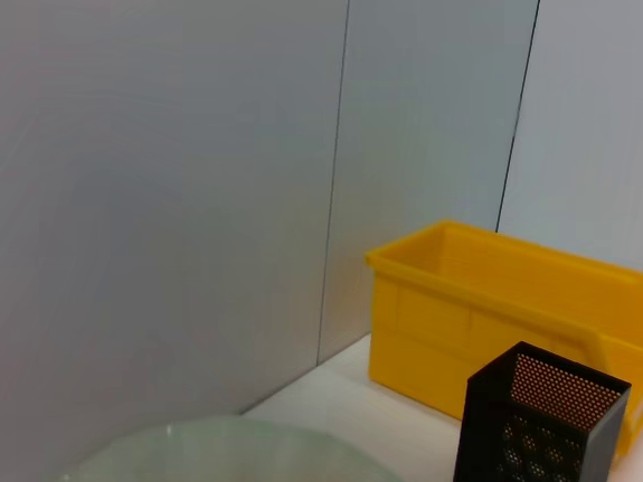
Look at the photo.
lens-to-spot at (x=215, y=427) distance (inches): 17
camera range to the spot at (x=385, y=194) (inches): 25
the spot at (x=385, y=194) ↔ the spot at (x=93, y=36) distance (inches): 14
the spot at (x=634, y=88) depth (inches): 31
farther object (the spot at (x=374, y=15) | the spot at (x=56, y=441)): spot at (x=374, y=15)
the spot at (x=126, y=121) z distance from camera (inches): 15
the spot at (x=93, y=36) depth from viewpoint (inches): 14
